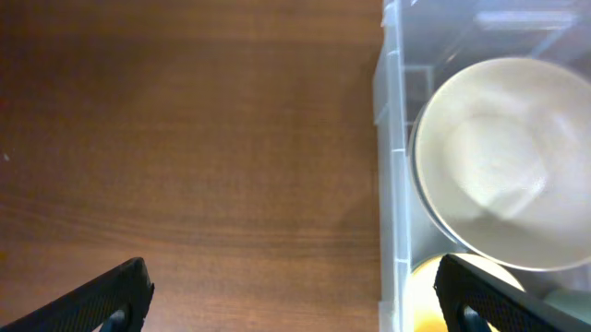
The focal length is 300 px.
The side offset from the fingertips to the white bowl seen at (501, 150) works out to 23 centimeters right.
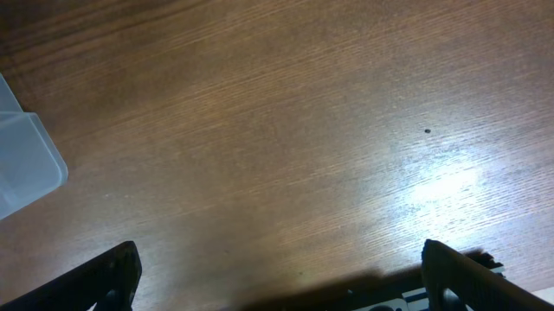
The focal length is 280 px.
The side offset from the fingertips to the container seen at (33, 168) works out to 24 centimeters left.
